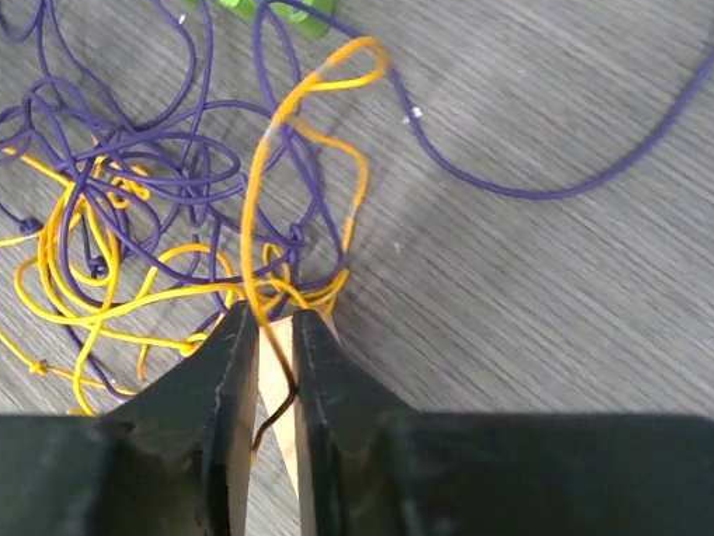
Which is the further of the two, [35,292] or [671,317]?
[35,292]

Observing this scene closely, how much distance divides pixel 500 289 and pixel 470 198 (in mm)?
26

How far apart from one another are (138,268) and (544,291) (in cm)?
12.8

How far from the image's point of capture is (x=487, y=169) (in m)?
0.170

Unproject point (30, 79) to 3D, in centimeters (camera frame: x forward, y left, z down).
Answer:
(20.2, 11.7, -6.8)

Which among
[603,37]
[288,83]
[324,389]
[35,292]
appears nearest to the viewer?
[324,389]

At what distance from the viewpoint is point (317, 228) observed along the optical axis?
7.21 inches

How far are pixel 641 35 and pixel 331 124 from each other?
3.24 inches

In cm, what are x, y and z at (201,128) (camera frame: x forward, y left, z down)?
(18.9, 5.0, -4.5)

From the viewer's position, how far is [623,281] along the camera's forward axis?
165 mm

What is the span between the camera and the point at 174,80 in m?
0.189

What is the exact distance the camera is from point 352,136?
0.581ft

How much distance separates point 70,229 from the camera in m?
0.202

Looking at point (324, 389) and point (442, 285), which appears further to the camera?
point (442, 285)

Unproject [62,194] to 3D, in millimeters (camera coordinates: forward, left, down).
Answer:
(203, 104, -26)

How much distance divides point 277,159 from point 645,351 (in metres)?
0.114

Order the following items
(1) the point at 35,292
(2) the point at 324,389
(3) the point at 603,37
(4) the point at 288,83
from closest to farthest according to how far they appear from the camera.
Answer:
1. (2) the point at 324,389
2. (3) the point at 603,37
3. (4) the point at 288,83
4. (1) the point at 35,292

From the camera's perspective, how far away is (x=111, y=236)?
19.5 centimetres

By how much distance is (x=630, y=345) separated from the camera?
6.55 inches

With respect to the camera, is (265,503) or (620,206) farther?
(265,503)

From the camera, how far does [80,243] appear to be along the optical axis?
20.3cm

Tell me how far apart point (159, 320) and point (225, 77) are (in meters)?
0.083

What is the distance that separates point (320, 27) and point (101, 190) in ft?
0.288
